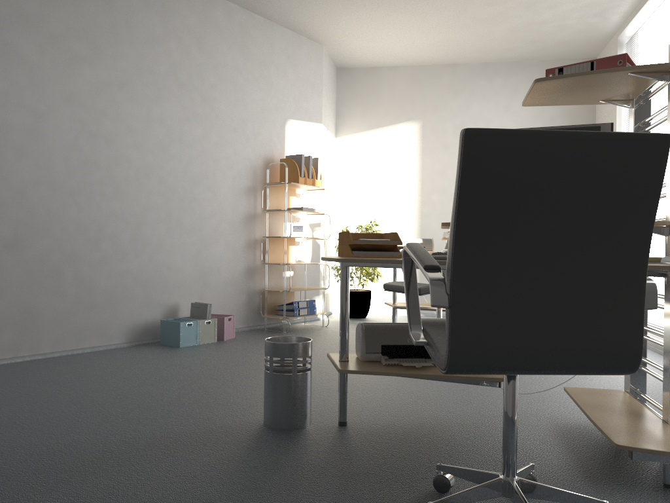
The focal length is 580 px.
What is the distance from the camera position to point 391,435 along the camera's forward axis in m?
2.39

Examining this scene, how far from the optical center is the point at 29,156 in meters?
3.86

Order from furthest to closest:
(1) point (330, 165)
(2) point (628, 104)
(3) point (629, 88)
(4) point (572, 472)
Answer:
(1) point (330, 165)
(2) point (628, 104)
(3) point (629, 88)
(4) point (572, 472)

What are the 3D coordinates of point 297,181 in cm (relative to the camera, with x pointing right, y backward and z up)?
(-36, -549, 67)

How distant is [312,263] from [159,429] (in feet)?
10.6

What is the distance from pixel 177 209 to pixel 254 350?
4.50 ft

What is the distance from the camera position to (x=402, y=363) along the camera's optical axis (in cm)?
239

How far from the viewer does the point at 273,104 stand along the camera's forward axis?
18.8ft

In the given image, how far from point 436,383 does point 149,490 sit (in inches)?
76.2

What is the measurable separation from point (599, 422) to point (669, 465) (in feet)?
0.94

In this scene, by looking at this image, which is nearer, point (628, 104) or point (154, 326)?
point (628, 104)

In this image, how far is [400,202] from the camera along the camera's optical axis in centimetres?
698

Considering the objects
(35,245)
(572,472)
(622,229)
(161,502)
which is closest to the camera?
(622,229)

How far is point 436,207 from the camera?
6.90 meters

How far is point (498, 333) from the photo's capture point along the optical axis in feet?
4.63

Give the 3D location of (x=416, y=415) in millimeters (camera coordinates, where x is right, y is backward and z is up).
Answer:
(379, -2697, -762)

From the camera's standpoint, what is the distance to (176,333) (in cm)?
446

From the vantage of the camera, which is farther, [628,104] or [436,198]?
[436,198]

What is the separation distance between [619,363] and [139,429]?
73.6 inches

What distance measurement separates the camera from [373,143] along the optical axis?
23.1 feet

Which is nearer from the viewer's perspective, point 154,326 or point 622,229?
point 622,229

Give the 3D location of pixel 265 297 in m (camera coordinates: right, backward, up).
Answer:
(-0.67, -5.67, -0.44)

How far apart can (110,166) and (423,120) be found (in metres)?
3.87
